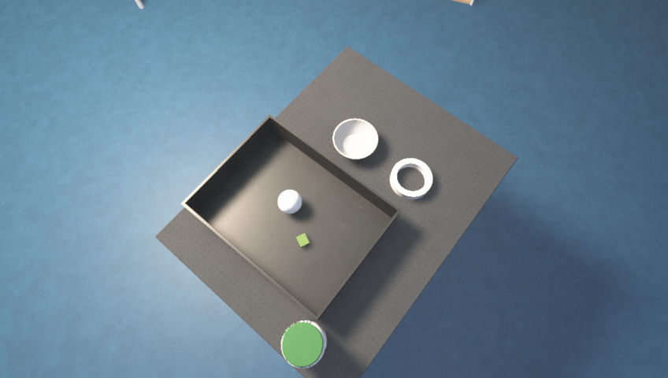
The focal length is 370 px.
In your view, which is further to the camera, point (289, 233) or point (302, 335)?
point (289, 233)

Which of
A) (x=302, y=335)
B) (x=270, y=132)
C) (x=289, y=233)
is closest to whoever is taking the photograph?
(x=302, y=335)

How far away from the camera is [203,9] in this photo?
2.113 meters

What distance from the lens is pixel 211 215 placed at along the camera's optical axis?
897mm

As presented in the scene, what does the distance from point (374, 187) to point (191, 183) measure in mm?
1129

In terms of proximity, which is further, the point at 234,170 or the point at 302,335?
the point at 234,170

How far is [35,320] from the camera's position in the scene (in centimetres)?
152.7

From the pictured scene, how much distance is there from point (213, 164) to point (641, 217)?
2.017 meters

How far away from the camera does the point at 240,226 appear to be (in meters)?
0.887

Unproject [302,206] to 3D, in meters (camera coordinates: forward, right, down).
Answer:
(0.905, -0.079, 0.044)

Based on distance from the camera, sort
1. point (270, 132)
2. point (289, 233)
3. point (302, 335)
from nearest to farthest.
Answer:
point (302, 335) → point (289, 233) → point (270, 132)

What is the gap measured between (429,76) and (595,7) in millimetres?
1112

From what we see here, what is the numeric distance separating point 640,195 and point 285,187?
1.754 metres

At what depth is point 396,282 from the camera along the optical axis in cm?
84.5

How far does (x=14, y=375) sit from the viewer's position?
1.455 m

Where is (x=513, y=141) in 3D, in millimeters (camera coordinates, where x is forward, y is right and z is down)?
(1818, 890, -237)

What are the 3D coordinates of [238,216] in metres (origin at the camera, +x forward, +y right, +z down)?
(0.896, -0.234, 0.067)

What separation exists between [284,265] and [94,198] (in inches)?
52.43

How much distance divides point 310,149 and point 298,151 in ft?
0.235

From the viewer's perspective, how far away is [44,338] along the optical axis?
4.930 feet

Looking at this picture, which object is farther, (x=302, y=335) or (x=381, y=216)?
(x=381, y=216)

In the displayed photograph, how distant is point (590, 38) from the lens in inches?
80.40

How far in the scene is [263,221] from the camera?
2.925ft
